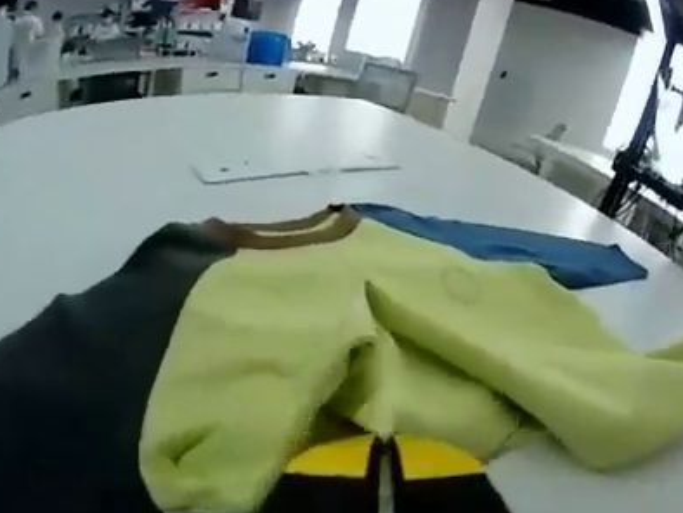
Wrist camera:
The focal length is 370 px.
Compared with the garment at pixel (382, 363), the ribbed brown collar at pixel (295, 233) is farther from the lens by 0.14 metres.
The spot at (461, 97) has a depth from the camera of 3.94 metres.
The spot at (136, 418) has a depth from the camera of 0.13 metres.
The estimated distance from the garment at pixel (382, 363) to the ribbed brown collar at pixel (295, 233) is 0.16 metres.
Ranking the spot at (605, 184) and the spot at (643, 363) by depth, the farther comes out as the spot at (605, 184).
